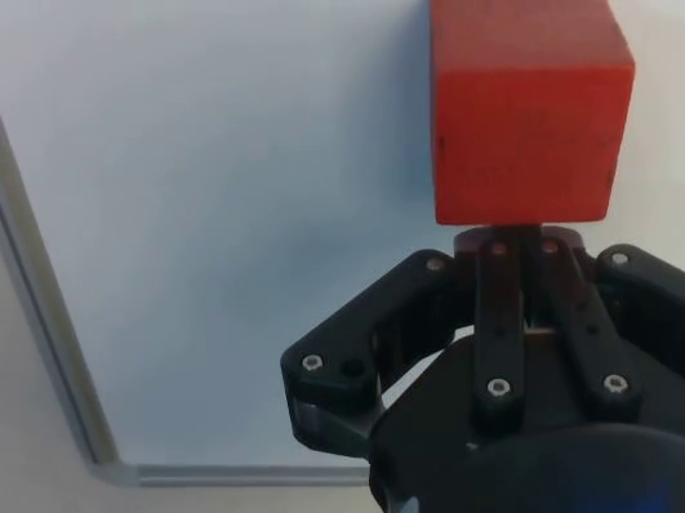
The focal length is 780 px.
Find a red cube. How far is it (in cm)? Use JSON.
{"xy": [529, 111], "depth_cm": 17.9}
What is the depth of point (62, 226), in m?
0.29
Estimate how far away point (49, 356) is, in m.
0.34
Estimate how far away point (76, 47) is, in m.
0.24
